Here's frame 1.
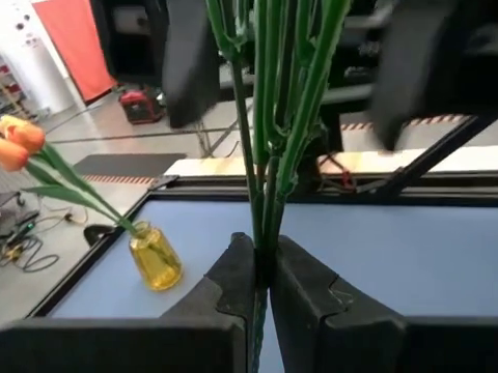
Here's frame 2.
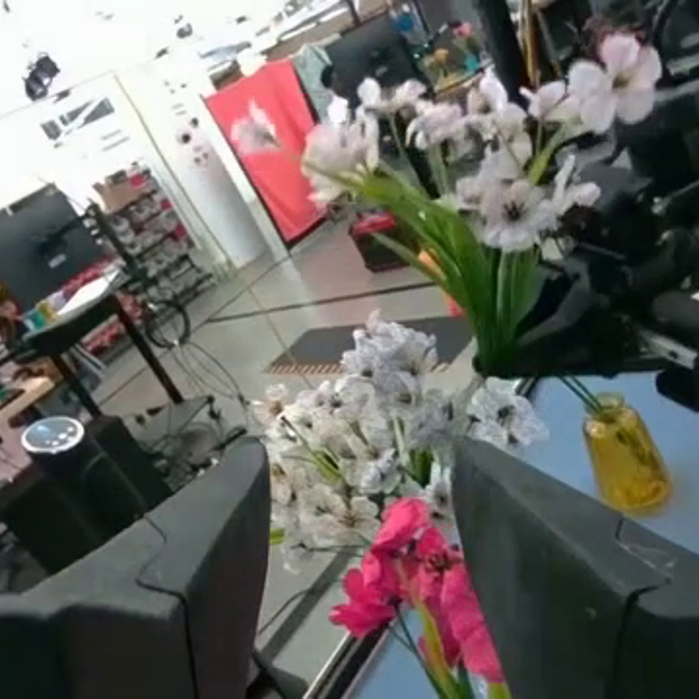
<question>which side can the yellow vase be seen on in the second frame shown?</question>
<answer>right</answer>
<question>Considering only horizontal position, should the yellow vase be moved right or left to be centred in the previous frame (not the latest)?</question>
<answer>right</answer>
